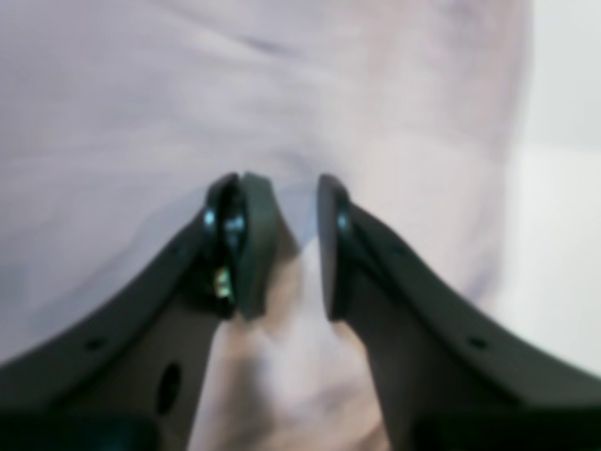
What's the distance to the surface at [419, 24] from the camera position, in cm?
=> 12.4cm
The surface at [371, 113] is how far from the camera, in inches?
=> 4.9in
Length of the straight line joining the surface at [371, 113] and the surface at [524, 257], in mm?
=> 88mm
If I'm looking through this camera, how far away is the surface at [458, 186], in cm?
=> 13.4cm
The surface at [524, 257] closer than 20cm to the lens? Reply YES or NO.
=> YES
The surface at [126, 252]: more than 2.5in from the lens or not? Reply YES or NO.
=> YES
